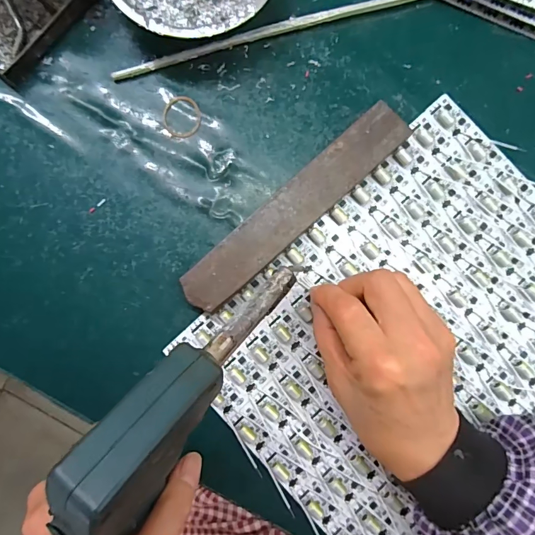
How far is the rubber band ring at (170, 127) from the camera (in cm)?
29.4
